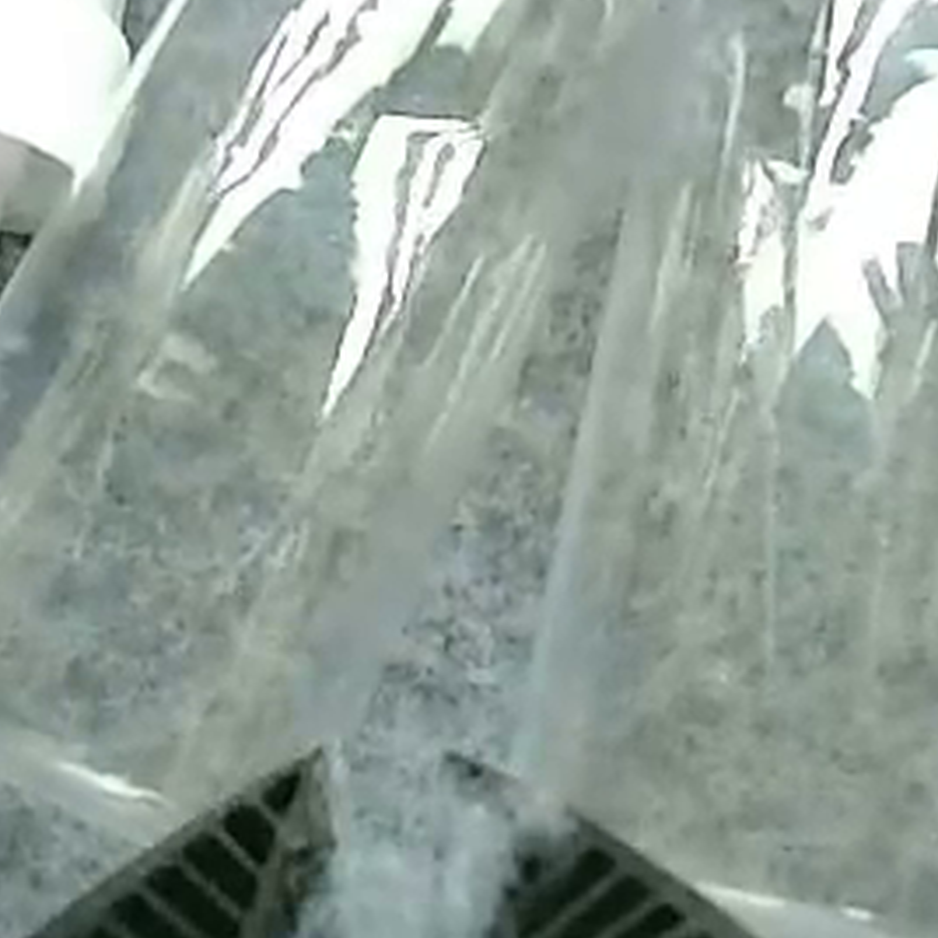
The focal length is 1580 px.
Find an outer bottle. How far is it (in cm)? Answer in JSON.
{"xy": [229, 393], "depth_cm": 15.5}
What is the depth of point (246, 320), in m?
0.16
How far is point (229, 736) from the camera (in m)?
0.15
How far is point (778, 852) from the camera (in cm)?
14.8
